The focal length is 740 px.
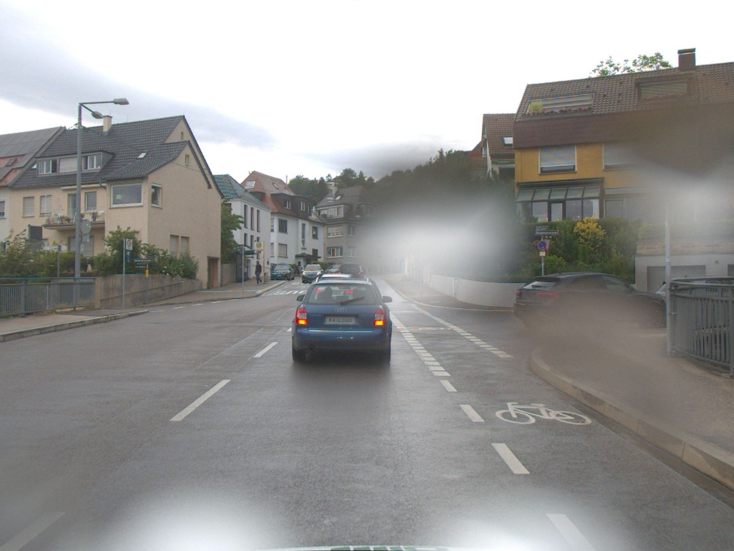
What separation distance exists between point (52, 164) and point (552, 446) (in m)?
53.6

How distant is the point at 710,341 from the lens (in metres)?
11.1

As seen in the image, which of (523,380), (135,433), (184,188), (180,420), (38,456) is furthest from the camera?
(184,188)

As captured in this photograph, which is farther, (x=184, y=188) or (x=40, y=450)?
(x=184, y=188)

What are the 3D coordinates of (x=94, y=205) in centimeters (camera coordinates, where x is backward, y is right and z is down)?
(-5489, -2036, -501)

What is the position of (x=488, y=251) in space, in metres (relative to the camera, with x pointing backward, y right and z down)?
(-36.46, 5.95, -1.11)

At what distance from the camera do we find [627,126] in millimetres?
38595

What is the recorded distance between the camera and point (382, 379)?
37.4 feet

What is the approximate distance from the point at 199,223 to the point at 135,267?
8.96 meters

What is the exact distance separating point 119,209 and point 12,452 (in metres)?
43.9

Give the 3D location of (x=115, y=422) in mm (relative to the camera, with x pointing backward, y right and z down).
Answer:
(-7793, -2657, 1482)

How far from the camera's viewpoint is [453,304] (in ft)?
119

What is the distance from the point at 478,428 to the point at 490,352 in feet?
24.4

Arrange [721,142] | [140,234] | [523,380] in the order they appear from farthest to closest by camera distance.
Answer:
[140,234] → [721,142] → [523,380]

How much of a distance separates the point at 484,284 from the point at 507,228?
2.77 m

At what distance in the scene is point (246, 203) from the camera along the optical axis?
77764 millimetres

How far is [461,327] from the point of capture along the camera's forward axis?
2165 centimetres

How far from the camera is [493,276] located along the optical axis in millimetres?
35889

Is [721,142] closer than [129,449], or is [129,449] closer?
[129,449]

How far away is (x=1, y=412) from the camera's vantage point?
8.49m

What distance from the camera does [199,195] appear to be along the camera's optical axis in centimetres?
5195

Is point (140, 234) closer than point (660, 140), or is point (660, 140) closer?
point (660, 140)

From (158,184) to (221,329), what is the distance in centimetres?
2990
